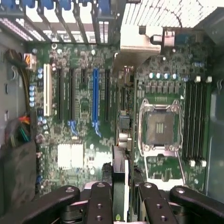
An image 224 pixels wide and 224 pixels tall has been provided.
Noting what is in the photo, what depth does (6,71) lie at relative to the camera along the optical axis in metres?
0.259

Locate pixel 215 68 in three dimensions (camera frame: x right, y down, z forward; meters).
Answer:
(0.179, -0.076, 0.318)

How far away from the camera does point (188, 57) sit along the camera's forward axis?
1.060ft

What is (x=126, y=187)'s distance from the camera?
0.414ft

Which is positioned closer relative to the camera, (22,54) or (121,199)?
(121,199)

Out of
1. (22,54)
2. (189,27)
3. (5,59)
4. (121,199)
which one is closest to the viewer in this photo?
(121,199)

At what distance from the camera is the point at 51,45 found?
0.312 metres

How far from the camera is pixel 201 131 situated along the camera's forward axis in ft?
1.081

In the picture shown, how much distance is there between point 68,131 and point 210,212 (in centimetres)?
27.1

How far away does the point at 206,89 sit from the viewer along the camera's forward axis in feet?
1.064

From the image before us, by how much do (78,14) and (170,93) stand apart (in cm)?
19.9

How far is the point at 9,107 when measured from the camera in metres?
0.270

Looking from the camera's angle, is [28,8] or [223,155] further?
[223,155]

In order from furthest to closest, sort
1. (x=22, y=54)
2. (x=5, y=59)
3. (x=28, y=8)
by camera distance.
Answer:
(x=22, y=54), (x=5, y=59), (x=28, y=8)

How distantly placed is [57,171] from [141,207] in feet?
0.885

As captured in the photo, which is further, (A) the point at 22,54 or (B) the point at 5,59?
(A) the point at 22,54

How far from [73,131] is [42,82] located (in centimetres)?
9.9

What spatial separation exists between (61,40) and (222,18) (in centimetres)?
23.1

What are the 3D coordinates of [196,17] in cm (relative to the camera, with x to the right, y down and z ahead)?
(11.4, -12.7, 24.5)

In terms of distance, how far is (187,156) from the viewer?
33.1 centimetres

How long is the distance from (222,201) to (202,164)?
0.063 metres

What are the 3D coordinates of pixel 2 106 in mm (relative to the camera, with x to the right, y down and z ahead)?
(-150, -7, 250)

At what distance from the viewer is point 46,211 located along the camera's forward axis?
0.082 metres
